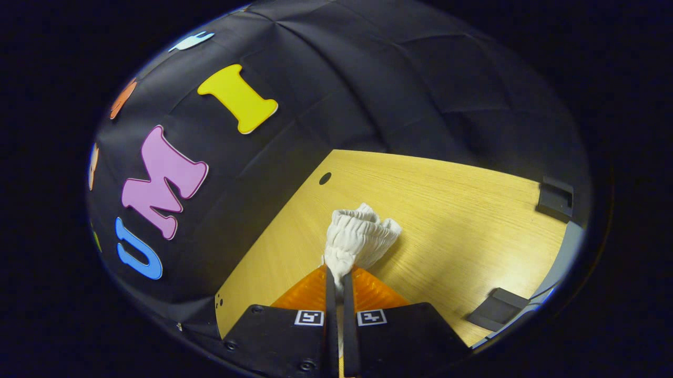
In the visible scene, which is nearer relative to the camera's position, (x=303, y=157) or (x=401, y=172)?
(x=401, y=172)

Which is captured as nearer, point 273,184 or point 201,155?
point 201,155

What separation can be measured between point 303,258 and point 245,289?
306mm

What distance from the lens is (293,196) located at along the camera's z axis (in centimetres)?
61.9

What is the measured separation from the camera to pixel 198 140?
0.36 metres

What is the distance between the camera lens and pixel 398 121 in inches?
22.41

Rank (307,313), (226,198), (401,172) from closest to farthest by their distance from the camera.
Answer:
(307,313)
(401,172)
(226,198)

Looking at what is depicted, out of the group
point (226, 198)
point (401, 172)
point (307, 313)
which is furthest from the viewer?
point (226, 198)

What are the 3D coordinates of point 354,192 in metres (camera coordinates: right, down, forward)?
(0.039, -0.002, 0.395)

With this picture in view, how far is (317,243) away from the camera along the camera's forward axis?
350 mm

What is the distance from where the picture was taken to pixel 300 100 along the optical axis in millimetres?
505

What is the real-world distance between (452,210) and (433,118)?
476 millimetres

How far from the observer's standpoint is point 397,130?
0.60 m

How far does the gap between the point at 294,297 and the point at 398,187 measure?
283mm

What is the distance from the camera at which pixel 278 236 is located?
1.605 ft

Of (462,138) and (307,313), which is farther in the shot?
(462,138)

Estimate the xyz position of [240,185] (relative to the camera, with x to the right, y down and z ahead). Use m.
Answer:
(-0.327, -0.029, 0.498)

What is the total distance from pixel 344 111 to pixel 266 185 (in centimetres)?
43.9

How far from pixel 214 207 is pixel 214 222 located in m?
0.07

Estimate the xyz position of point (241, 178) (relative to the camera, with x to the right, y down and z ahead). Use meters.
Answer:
(-0.320, -0.055, 0.494)

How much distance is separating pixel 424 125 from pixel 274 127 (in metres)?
0.54

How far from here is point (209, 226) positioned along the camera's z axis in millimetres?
465

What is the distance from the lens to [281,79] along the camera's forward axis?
434 mm
